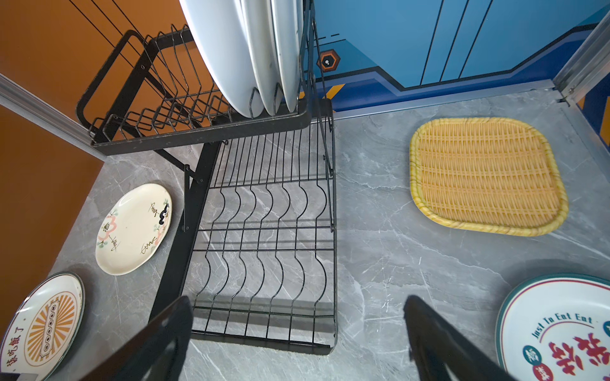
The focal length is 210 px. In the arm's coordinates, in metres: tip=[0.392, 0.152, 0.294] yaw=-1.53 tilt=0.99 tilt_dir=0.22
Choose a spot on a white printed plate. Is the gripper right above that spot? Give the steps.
White printed plate: pixel (541, 327)
Where the gripper would land: (346, 312)
Offset right in the image: about 0.241 m
Offset up in the image: about -0.014 m
Image right, in the arm's axes = (cos(yaw), sin(yaw)) = (cos(-1.53), sin(-1.53)) = (0.041, -0.999)
Image up, in the arm's axes = (-sin(yaw), cos(yaw)) = (0.999, 0.041)
Move = offset right * image right + offset up * image up = 0.241 * (0.041, -0.999) + (-0.014) * (0.999, 0.041) = (-0.004, -0.241) m
Goal = tip + move = (0.392, 0.152) + (-0.004, -0.241) = (0.388, -0.089) m
Length of the move = sqrt((-0.004)^2 + (-0.241)^2) = 0.241 m
Lined up (within 0.02 m)? 0.241 >= 0.02, so no
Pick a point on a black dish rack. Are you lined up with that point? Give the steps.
Black dish rack: pixel (253, 257)
Where the gripper would land: (346, 312)
Offset right in the image: about -0.168 m
Offset up in the image: about 0.085 m
Image right, in the arm's axes = (cos(yaw), sin(yaw)) = (cos(-1.53), sin(-1.53)) = (0.041, -0.999)
Image up, in the arm's axes = (-sin(yaw), cos(yaw)) = (0.999, 0.041)
Move = offset right * image right + offset up * image up = -0.168 * (0.041, -0.999) + 0.085 * (0.999, 0.041) = (0.078, 0.171) m
Goal = tip + move = (0.392, 0.152) + (0.078, 0.171) = (0.470, 0.323) m
Length of the move = sqrt(0.078^2 + 0.171^2) = 0.188 m
Lined up (within 0.02 m)? 0.188 >= 0.02, so no
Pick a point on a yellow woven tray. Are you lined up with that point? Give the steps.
Yellow woven tray: pixel (486, 179)
Where the gripper would land: (346, 312)
Offset right in the image: about 0.250 m
Offset up in the image: about 0.185 m
Image right, in the arm's axes = (cos(yaw), sin(yaw)) = (cos(-1.53), sin(-1.53)) = (0.041, -0.999)
Image up, in the arm's axes = (-sin(yaw), cos(yaw)) = (0.999, 0.041)
Move = offset right * image right + offset up * image up = 0.250 * (0.041, -0.999) + 0.185 * (0.999, 0.041) = (0.195, -0.242) m
Goal = tip + move = (0.392, 0.152) + (0.195, -0.242) = (0.587, -0.090) m
Length of the move = sqrt(0.195^2 + (-0.242)^2) = 0.311 m
Lined up (within 0.02 m)? 0.311 >= 0.02, so no
